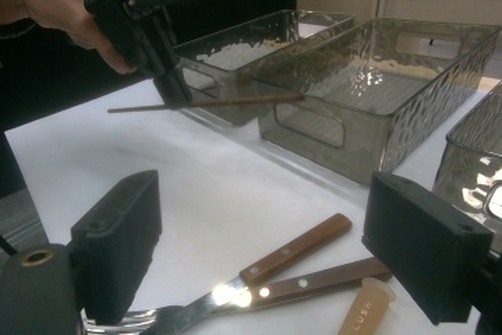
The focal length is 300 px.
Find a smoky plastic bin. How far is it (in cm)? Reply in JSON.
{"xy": [386, 78], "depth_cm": 44.7}
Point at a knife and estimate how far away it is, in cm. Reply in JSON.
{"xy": [328, 231], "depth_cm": 23.5}
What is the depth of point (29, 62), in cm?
112.6
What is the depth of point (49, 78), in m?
1.183
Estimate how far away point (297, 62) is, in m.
0.366
